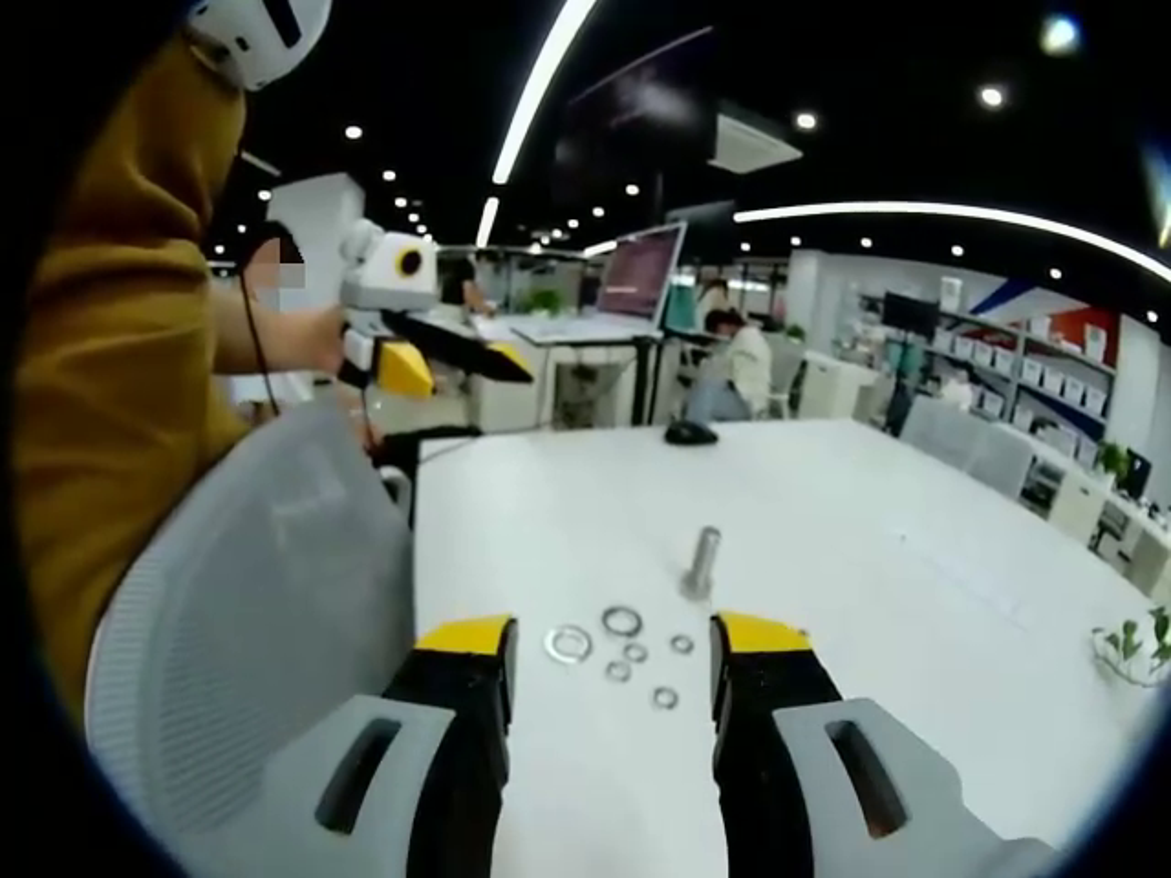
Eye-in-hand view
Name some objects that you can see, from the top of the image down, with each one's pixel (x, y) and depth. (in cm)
computer monitor: [641, 267], 85.6 cm
computer monitor: [915, 317], 186.7 cm
black computer mouse: [685, 432], 67.8 cm
metal washer: [619, 621], 29.2 cm
metal washer: [553, 646], 26.0 cm

